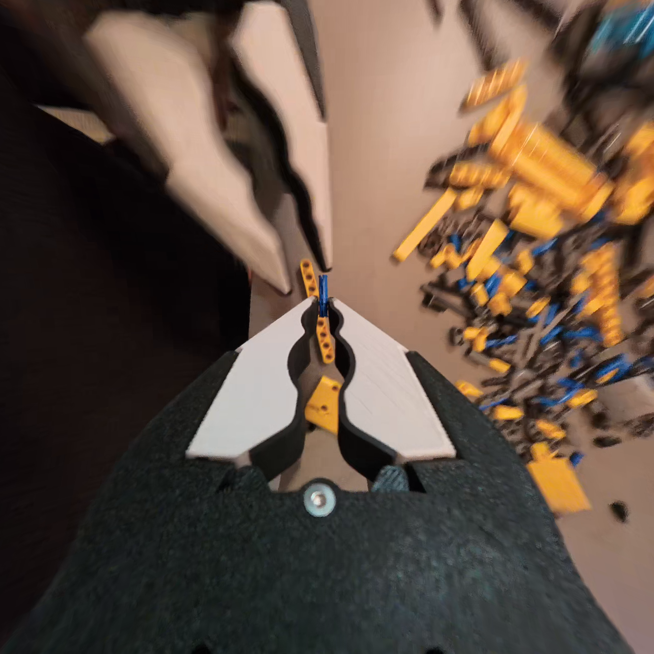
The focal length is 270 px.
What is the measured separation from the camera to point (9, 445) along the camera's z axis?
0.406 feet

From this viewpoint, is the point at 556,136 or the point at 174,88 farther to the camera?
the point at 556,136

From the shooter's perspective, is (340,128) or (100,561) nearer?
(100,561)

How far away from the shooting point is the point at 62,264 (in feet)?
0.477

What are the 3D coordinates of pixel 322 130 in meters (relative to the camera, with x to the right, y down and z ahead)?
(-0.002, -0.086, 0.121)

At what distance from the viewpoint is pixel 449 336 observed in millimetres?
201

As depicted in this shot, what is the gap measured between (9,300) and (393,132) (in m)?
0.232

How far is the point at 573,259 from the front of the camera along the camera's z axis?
0.186 meters

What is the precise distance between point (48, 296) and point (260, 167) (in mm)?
138

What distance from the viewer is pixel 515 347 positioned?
19.9 centimetres

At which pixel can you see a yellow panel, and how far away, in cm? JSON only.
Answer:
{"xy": [322, 403], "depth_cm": 19.3}

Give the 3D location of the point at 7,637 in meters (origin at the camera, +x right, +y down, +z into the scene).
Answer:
(-0.154, 0.149, 0.132)

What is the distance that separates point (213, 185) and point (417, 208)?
0.460ft

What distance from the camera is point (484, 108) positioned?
0.606 ft

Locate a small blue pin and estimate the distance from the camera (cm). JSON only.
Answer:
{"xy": [323, 292], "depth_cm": 14.8}

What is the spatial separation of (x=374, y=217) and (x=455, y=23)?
13.1 centimetres

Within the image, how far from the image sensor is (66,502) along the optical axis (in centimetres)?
14.8

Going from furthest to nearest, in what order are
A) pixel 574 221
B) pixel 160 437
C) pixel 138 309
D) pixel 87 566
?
pixel 574 221 > pixel 138 309 > pixel 160 437 > pixel 87 566

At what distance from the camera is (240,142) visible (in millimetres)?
175
